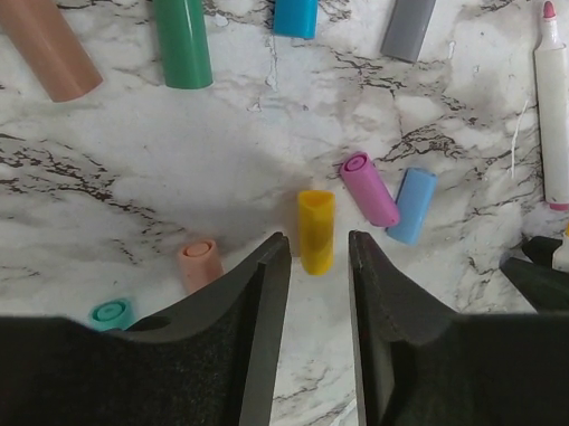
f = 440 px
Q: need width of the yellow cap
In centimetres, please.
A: 1.3 cm.
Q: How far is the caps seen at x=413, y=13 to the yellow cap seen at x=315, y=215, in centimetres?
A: 7.5 cm.
